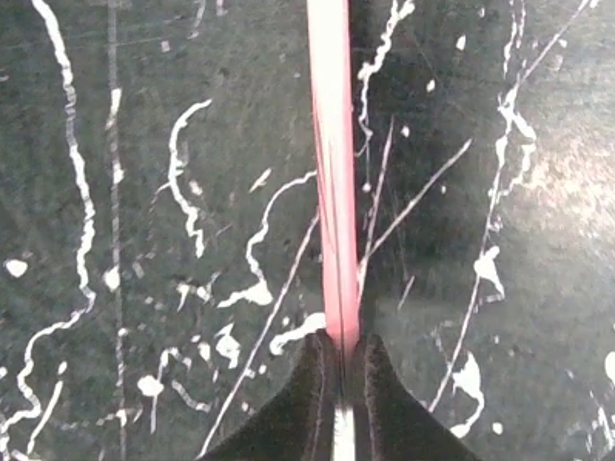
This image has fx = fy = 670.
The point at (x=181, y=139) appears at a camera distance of 15.6 cm.
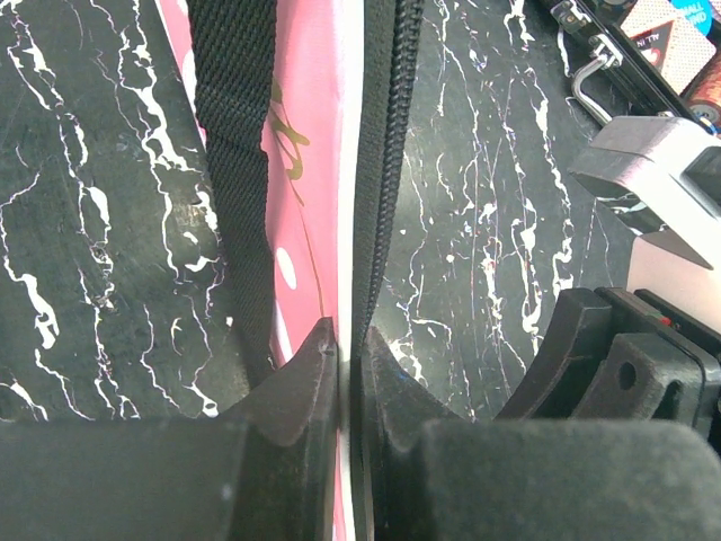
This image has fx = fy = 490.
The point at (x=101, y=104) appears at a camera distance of 33.3 cm.
